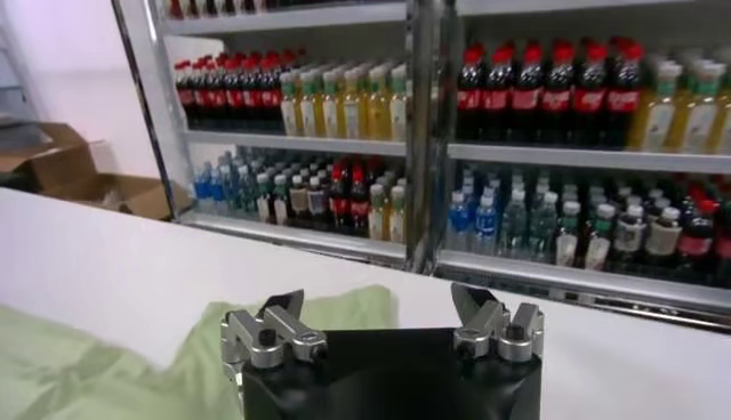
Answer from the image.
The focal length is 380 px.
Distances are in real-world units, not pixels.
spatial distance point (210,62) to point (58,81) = 1.7 metres
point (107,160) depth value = 2.5 metres
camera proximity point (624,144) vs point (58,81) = point (624,144)
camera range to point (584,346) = 0.3 metres
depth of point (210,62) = 1.3 metres
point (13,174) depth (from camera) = 2.1 metres
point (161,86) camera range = 2.1 metres
